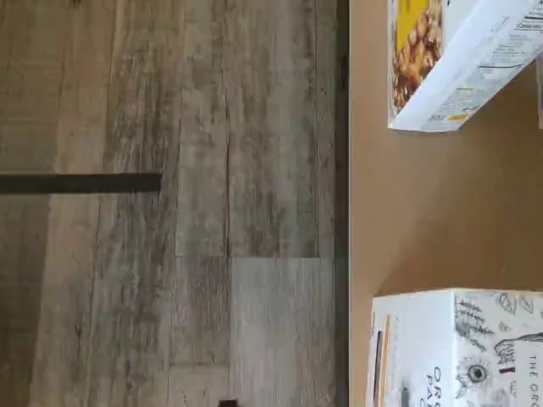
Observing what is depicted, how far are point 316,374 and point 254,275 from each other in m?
0.10

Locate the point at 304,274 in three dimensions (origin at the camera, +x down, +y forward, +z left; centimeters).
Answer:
(5.7, 47.4, -2.4)

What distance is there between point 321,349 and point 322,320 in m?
0.03

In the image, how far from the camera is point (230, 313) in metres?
0.47

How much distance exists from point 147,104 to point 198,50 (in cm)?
7.5

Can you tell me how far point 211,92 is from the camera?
501mm

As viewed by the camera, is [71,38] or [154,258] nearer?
[154,258]

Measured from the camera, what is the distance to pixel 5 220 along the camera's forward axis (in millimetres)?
477

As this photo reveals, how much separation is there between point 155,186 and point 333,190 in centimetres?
16.9

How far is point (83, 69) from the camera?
0.50 metres

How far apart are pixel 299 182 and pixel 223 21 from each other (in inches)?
7.13

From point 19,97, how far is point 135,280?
0.690 ft

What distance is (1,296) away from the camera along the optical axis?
466 millimetres

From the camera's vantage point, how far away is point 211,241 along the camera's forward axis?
47.8 cm

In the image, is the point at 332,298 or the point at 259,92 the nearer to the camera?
the point at 332,298

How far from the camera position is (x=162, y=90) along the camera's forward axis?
0.50 m

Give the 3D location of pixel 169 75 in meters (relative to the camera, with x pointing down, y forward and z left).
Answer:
(-0.135, 0.503, 0.107)

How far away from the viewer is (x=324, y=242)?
0.48 metres

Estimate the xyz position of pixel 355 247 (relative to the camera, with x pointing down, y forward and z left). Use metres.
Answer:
(0.027, 0.393, -0.059)

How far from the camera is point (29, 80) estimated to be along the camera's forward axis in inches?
19.59
